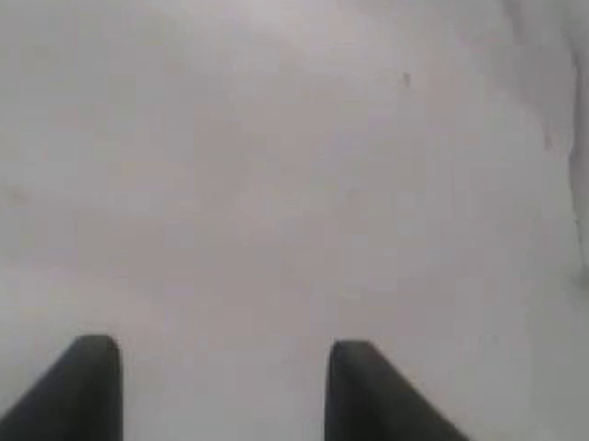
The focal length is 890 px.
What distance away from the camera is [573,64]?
25.9cm

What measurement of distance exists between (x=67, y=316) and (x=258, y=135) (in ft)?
0.20

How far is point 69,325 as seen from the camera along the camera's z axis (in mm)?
174

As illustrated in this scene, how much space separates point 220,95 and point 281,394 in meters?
0.07

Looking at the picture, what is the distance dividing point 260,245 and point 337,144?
0.110 ft

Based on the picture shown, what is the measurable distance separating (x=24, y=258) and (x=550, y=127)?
0.495 ft

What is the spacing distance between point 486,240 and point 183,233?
8.6cm

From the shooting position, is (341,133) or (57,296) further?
(341,133)

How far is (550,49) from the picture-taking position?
0.836ft

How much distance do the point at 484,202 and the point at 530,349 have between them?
40mm

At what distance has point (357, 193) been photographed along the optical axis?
0.21 m

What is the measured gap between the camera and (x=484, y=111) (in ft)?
0.79

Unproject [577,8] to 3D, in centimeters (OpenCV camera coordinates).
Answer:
(8.0, -6.0, 25.8)

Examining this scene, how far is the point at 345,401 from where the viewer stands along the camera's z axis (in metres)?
0.11

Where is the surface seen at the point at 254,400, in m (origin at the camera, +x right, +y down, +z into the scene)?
(-0.009, 0.039, 0.192)

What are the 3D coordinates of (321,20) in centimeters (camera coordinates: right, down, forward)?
(0.6, -4.8, 21.5)

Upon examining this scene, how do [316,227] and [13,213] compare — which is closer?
[13,213]

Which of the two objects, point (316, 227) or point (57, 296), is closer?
point (57, 296)

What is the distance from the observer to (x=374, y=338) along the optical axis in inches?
8.29

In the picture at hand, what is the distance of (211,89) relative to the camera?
0.645 feet

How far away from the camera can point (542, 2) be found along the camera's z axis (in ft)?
0.83
